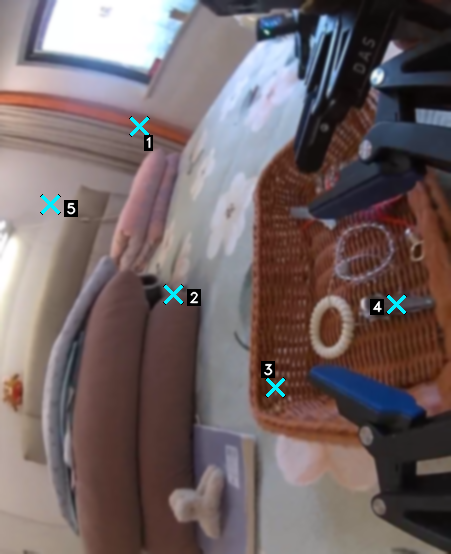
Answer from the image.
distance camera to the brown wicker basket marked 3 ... 221 mm
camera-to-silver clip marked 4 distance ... 161 mm
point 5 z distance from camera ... 1719 mm
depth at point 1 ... 1776 mm
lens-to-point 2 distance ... 568 mm
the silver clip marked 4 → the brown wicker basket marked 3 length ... 127 mm
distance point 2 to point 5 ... 1825 mm
